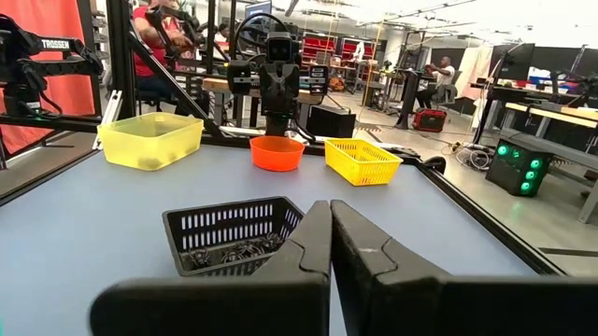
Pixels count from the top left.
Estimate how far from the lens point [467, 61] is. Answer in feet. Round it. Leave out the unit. 14
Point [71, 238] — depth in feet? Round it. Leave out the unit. 1
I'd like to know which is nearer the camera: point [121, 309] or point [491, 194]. point [121, 309]
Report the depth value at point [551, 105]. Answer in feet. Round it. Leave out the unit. 10
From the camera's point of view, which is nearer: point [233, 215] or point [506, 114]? point [233, 215]
